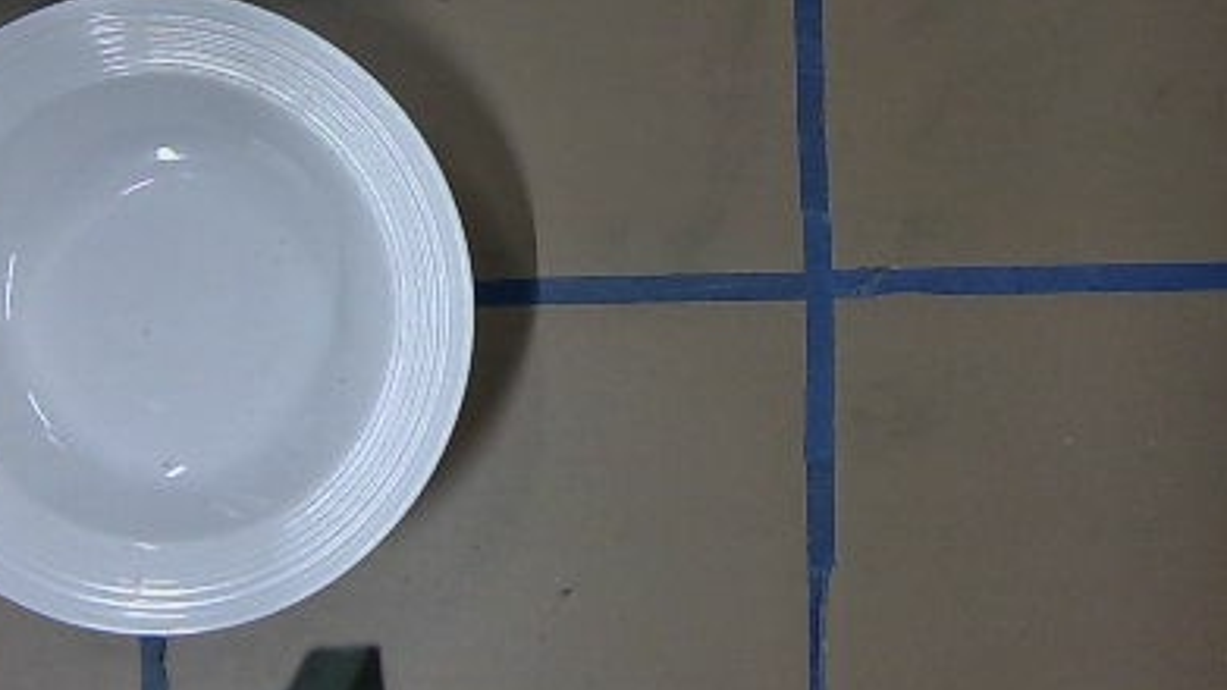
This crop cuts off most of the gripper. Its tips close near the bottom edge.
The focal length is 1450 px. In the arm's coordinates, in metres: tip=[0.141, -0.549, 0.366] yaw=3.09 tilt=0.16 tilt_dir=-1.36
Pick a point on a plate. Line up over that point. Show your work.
Plate: pixel (158, 293)
Where the gripper would land: (793, 365)
Gap right in the picture: about -0.230 m
Gap up in the picture: about 0.029 m
Picture right, in the arm's axes = (cos(yaw), sin(yaw)) = (cos(3.09), sin(3.09)) = (-0.999, 0.052)
Picture up, in the arm's axes = (-sin(yaw), cos(yaw)) = (-0.052, -0.999)
Move = gap right * picture right + gap up * picture up = -0.230 * (-0.999, 0.052) + 0.029 * (-0.052, -0.999) = (0.228, -0.041) m
New position = tip + move = (0.141, -0.549) + (0.228, -0.041) = (0.369, -0.590) m
Length of the move = sqrt(0.228^2 + (-0.041)^2) = 0.232 m
Lined up before the move (within 0.02 m)? 0.232 >= 0.02, so no
